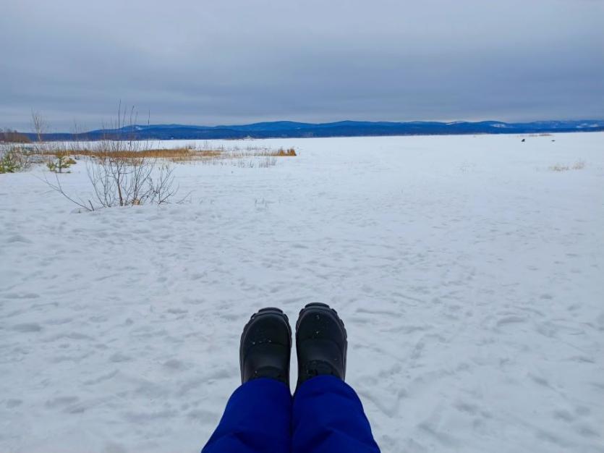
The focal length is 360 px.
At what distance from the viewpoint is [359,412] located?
139 cm

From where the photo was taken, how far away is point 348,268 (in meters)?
4.04

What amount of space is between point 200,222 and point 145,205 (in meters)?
1.43

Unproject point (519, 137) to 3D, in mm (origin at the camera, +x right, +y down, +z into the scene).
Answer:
(29771, -12156, 48844)

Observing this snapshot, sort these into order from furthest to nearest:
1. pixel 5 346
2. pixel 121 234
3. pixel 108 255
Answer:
pixel 121 234 → pixel 108 255 → pixel 5 346

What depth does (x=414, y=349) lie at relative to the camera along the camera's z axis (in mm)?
2502

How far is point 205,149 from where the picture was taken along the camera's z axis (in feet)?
98.8

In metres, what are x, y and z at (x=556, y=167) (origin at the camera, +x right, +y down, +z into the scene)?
(9.64, -2.23, 13.48)

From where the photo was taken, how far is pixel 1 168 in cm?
1184

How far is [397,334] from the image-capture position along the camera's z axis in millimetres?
2701

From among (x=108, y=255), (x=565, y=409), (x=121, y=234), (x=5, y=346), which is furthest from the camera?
(x=121, y=234)

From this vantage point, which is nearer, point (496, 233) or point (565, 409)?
point (565, 409)

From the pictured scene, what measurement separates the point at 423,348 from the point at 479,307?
3.03 feet

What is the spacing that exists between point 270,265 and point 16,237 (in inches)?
133

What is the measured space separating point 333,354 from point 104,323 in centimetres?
193

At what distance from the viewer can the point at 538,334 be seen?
2674mm

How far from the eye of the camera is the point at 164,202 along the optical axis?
7250mm

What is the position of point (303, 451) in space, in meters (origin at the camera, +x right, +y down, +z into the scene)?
(0.00, 0.77, 1.21)

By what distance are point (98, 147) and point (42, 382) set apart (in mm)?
6032

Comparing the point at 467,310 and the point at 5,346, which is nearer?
the point at 5,346

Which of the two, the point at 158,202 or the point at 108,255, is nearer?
the point at 108,255

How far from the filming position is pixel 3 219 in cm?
543

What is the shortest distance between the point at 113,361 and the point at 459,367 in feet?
7.39
